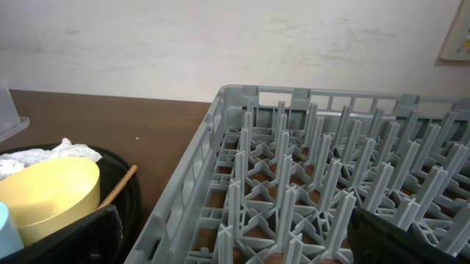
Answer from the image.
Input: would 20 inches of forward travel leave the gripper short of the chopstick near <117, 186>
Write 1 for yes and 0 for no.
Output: 0
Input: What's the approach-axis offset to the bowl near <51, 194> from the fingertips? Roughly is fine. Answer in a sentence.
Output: The forward offset of the bowl near <51, 194> from the gripper's fingertips along the approach axis is 7 inches.
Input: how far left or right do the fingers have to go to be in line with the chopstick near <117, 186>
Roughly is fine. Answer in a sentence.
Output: With respect to the gripper tips, the lateral displacement of the chopstick near <117, 186> is 6 inches to the left.
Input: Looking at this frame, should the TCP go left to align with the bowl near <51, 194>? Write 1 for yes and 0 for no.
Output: 1
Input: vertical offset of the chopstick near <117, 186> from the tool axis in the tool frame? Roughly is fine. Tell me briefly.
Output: Shift 5 inches down.
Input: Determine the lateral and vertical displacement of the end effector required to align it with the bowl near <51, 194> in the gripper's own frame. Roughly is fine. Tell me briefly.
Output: You'd move 10 inches to the left and 6 inches down.
